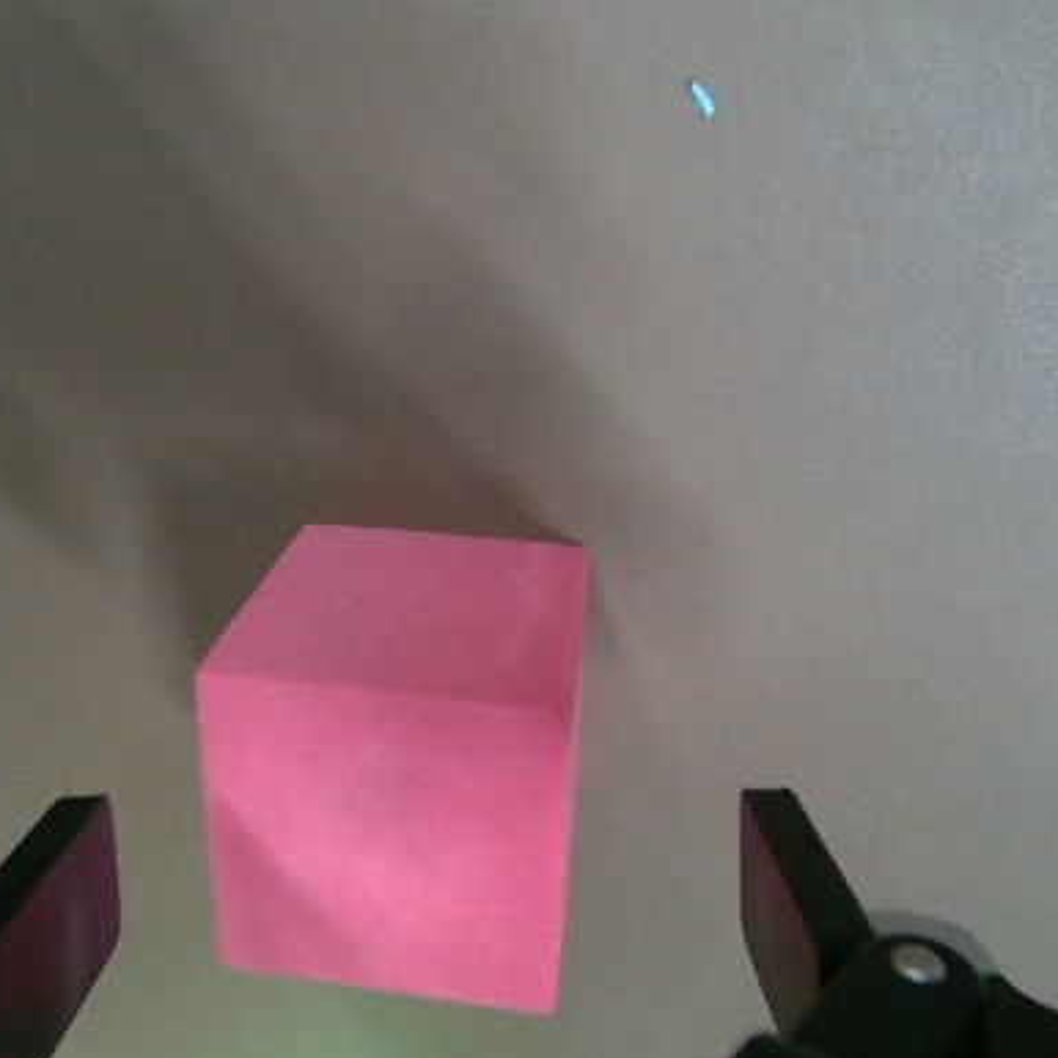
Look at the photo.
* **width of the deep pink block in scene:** 2.2 in.
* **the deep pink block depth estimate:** 6.0 in.
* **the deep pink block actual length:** 3.1 in.
